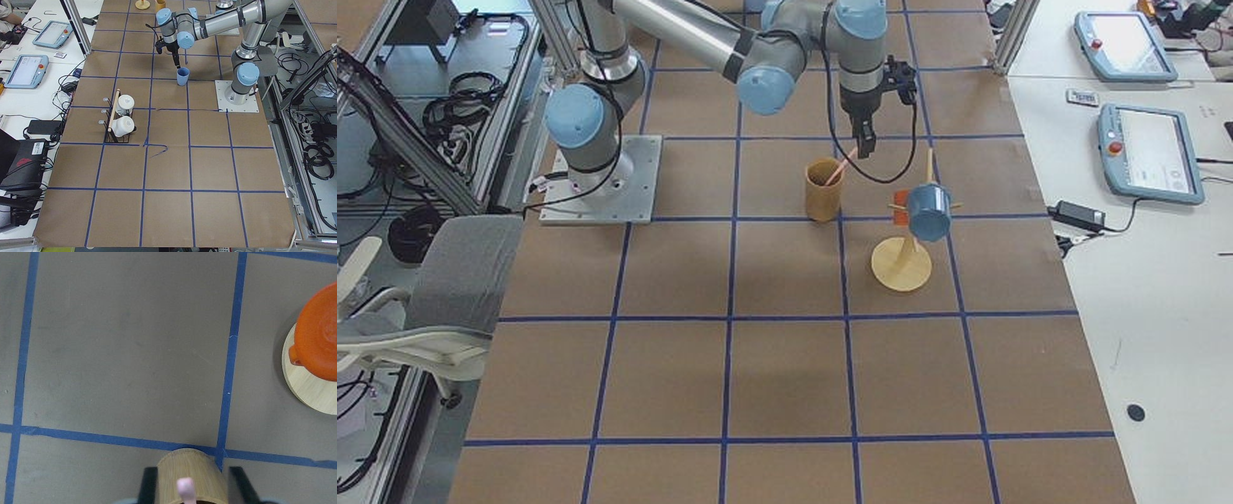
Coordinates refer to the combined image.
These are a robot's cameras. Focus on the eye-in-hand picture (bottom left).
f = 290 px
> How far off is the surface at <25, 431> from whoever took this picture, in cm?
33.4 centimetres.
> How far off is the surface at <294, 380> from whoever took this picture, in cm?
32.1 centimetres.
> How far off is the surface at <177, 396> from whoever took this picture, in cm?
33.3 centimetres.
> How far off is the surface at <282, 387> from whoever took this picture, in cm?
33.3 centimetres.
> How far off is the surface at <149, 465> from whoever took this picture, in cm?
33.5 centimetres.
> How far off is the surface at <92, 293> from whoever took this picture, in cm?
33.1 centimetres.
